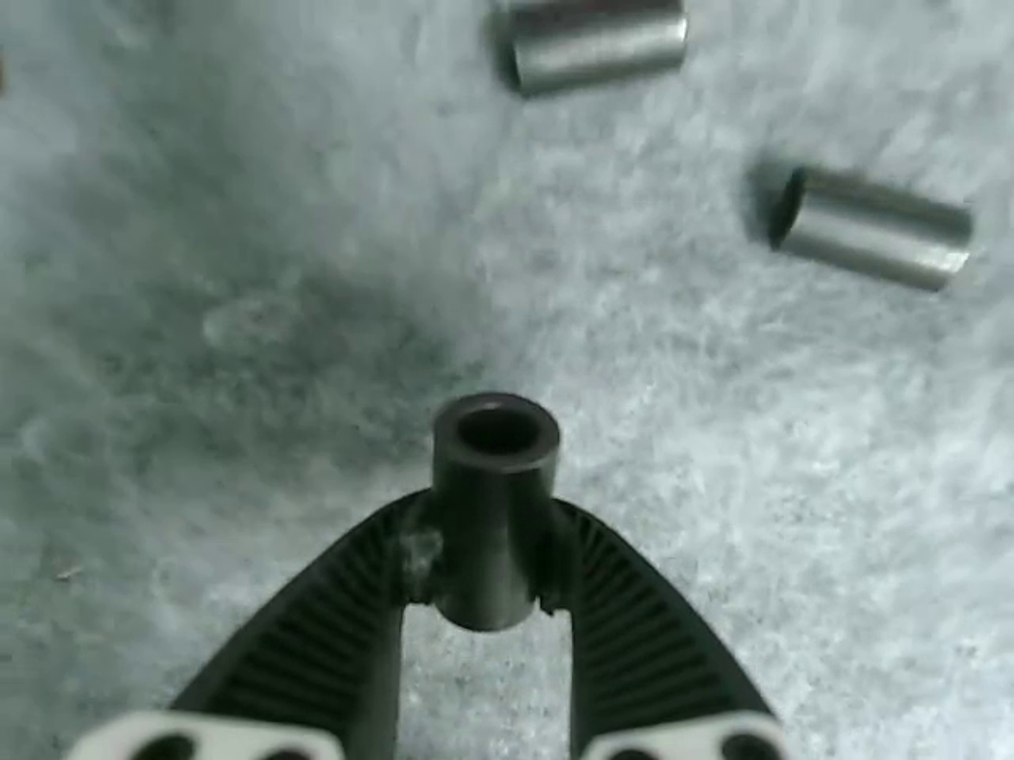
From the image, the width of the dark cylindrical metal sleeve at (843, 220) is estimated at 1.7 centimetres.
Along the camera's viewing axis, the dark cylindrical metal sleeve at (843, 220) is 14.7 centimetres out.
